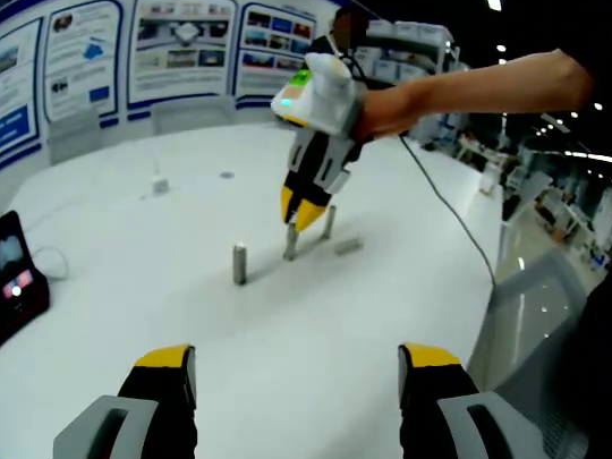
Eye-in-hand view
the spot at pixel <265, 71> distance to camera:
208.6 cm.
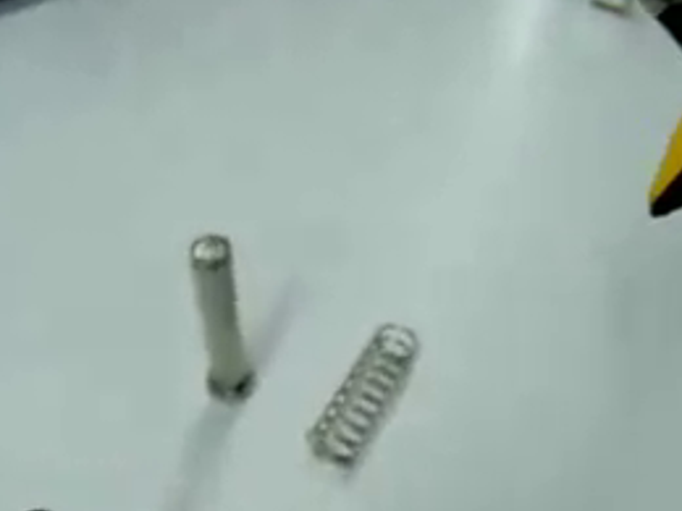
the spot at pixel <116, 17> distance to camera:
58.4 cm.
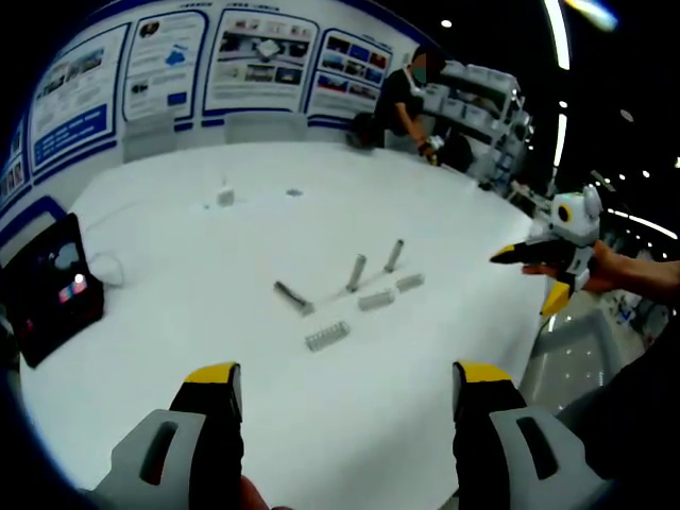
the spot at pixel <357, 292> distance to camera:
31.4 cm.
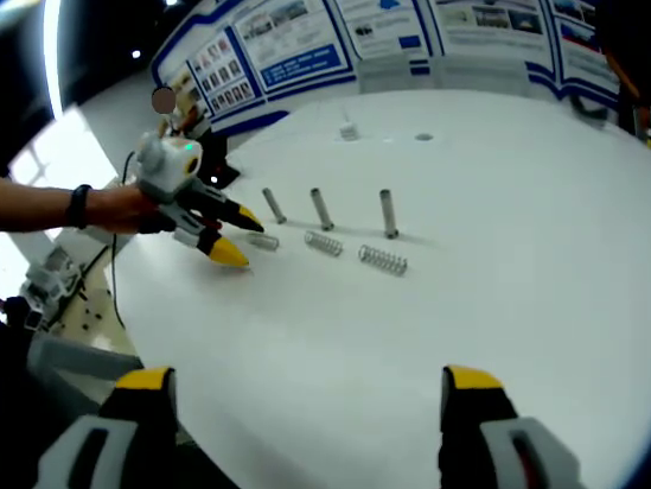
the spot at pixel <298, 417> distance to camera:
15.9 cm.
